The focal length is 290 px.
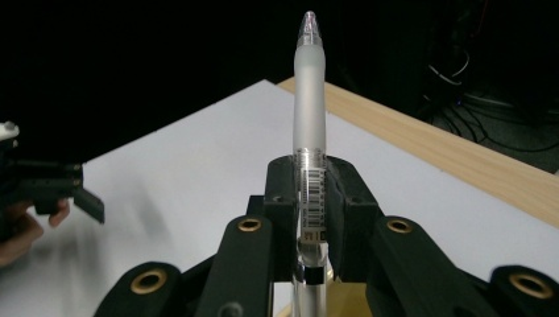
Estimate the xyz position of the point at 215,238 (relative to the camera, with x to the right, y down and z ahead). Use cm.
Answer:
(-7.2, 9.1, 32.5)

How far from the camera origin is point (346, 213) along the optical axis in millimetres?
71

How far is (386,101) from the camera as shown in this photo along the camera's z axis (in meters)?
1.390

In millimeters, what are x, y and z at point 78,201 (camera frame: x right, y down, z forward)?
(-202, 43, 287)

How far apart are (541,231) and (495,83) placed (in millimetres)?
1490

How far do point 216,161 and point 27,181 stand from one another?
21.9 centimetres

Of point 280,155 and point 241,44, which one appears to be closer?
point 280,155

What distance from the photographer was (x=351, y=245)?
0.236ft

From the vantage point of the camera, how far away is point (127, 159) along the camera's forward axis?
0.488 m

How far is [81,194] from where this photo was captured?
285 mm

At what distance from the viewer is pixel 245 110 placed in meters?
0.537

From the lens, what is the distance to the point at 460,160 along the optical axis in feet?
1.215

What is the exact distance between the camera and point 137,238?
0.346 meters

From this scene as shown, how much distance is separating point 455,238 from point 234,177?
0.267 m

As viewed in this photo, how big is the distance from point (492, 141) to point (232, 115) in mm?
1263

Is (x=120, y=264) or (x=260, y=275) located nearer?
(x=260, y=275)

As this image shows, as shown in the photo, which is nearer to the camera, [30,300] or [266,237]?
[266,237]
